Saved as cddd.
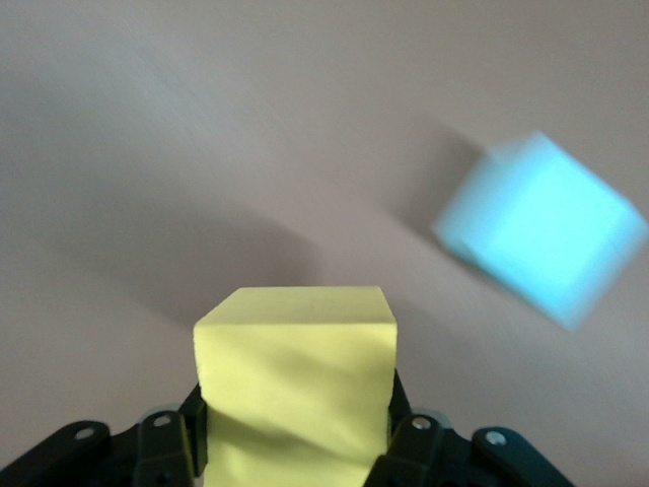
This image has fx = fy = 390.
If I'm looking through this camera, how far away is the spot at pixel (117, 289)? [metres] 0.246 m.
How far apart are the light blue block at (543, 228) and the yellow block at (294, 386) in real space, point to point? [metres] 0.140 m.
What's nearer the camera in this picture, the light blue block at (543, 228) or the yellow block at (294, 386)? The yellow block.
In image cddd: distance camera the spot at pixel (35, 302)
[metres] 0.246 m.
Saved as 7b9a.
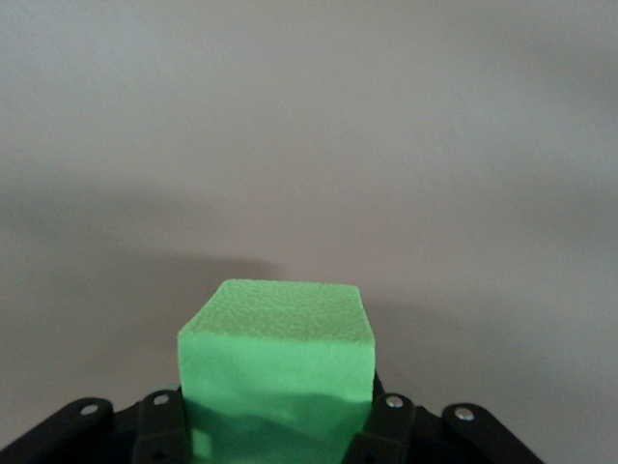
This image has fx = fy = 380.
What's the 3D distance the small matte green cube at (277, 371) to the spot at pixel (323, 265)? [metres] 0.155 m.
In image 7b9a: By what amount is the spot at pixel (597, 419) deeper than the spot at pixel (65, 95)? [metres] 0.067 m.
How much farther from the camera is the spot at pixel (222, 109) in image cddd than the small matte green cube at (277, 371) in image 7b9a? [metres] 0.126 m.
